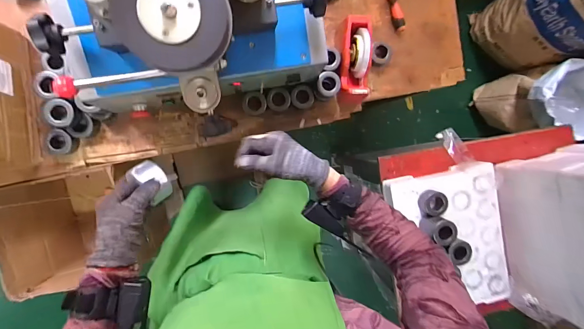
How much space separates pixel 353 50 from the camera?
28.18 inches

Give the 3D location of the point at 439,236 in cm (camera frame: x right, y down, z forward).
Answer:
(35.1, 17.1, 70.2)

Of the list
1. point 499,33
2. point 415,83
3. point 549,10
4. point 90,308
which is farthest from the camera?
point 499,33

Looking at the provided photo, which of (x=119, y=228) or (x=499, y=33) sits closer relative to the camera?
(x=119, y=228)

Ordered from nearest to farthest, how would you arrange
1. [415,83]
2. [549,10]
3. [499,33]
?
[415,83], [549,10], [499,33]

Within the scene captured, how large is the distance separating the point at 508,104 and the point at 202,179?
1.463m

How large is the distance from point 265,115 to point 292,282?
0.509 meters

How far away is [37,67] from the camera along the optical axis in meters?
0.713

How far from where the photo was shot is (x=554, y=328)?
0.743m

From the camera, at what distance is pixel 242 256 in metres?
0.496

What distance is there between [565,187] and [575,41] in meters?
0.834

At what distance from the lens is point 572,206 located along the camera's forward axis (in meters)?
0.693

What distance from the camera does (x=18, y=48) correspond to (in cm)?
65.9

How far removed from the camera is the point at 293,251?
54.4 cm

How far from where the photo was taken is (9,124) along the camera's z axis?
62.6 centimetres

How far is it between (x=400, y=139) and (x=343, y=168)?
46.3cm

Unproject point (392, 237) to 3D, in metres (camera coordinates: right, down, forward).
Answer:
(0.146, 0.105, 0.427)

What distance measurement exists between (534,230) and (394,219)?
0.759 m

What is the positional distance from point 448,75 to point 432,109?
0.648 meters

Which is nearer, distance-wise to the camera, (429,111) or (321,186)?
(321,186)

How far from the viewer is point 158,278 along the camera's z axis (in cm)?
56.3

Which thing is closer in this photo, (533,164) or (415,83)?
(533,164)

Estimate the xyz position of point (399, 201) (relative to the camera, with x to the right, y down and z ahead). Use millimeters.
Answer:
(281, 96, 775)
